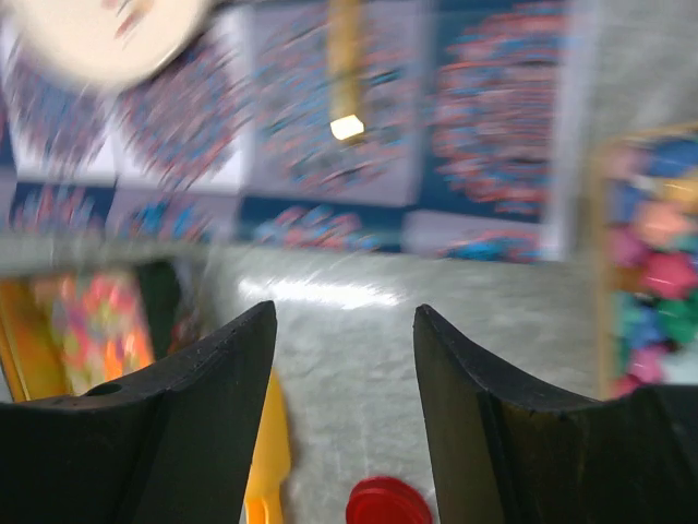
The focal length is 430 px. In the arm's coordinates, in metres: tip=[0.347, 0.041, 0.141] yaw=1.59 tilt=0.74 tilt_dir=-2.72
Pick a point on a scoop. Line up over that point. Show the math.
Scoop: at (269, 469)
Spot straight below the gripper: (414, 254)
Error right in the image ≈ -0.103 m
Error up in the image ≈ -0.167 m
Image right, in the arm's axes = (cos(yaw), sin(yaw)) = (cos(1.59), sin(1.59)) = (-0.019, 1.000)
Image up, in the arm's axes = (-sin(yaw), cos(yaw)) = (-1.000, -0.019)
Move = error right × image right + error up × image up = -0.103 × (-0.019, 1.000) + (-0.167) × (-1.000, -0.019) = (0.169, -0.100) m
New position = tip + move = (0.347, 0.041) + (0.169, -0.100) = (0.516, -0.059) m
Length of the move = √(0.169² + (-0.100)²) = 0.196 m
Lined up before the move (within 0.02 m)? 0.196 ≥ 0.02, so no
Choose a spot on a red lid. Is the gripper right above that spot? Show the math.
Red lid: at (382, 499)
Spot straight below the gripper: (414, 254)
Error right in the image ≈ -0.022 m
Error up in the image ≈ -0.183 m
Image right, in the arm's axes = (cos(yaw), sin(yaw)) = (cos(1.59), sin(1.59)) = (-0.019, 1.000)
Image up, in the arm's axes = (-sin(yaw), cos(yaw)) = (-1.000, -0.019)
Move = error right × image right + error up × image up = -0.022 × (-0.019, 1.000) + (-0.183) × (-1.000, -0.019) = (0.183, -0.019) m
New position = tip + move = (0.347, 0.041) + (0.183, -0.019) = (0.530, 0.022) m
Length of the move = √(0.183² + (-0.019)²) = 0.184 m
Lined up (within 0.02 m)? 0.184 ≥ 0.02, so no
